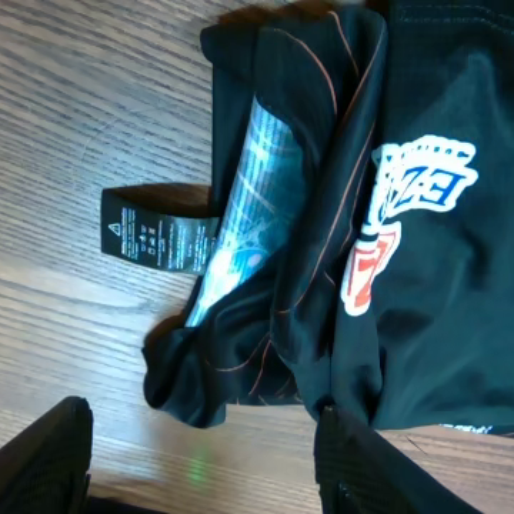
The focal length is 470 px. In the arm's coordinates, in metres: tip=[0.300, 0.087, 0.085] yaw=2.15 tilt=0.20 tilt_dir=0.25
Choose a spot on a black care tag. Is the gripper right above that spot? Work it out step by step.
Black care tag: at (156, 239)
Spot straight below the gripper: (221, 205)
Error right in the picture ≈ -0.024 m
Error up in the picture ≈ -0.017 m
Picture right, in the arm's axes = (cos(yaw), sin(yaw)) = (cos(2.15), sin(2.15)) = (-0.547, 0.837)
Picture up, in the arm's axes = (-sin(yaw), cos(yaw)) = (-0.837, -0.547)
Move = error right × picture right + error up × picture up = -0.024 × (-0.547, 0.837) + (-0.017) × (-0.837, -0.547) = (0.027, -0.011) m
Target = tip + move = (0.300, 0.087) + (0.027, -0.011) = (0.327, 0.076) m
Length of the move = √(0.027² + (-0.011)²) = 0.029 m
Lined up (within 0.02 m)? 0.029 ≥ 0.02, so no
